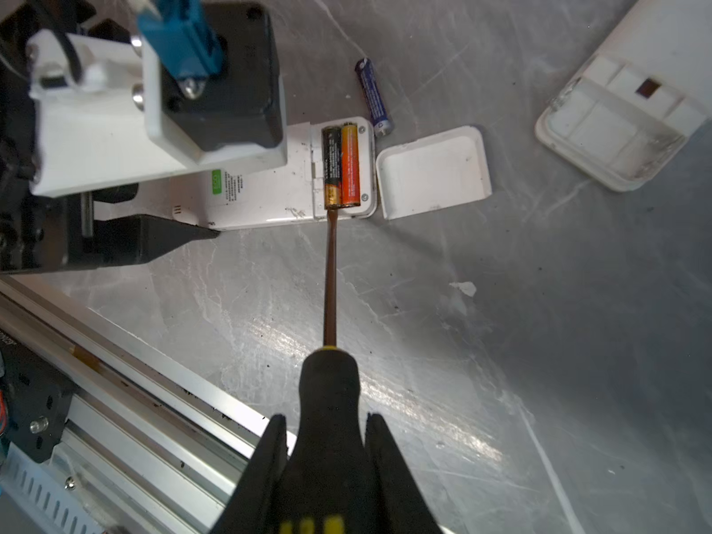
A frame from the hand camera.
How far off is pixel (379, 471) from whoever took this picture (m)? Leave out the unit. 0.068
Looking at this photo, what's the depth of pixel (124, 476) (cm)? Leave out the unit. 21.5
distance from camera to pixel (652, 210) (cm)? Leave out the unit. 15.5
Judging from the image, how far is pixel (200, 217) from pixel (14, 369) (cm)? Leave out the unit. 21.9
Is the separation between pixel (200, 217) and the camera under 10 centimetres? No.
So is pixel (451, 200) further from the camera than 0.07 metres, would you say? Yes.
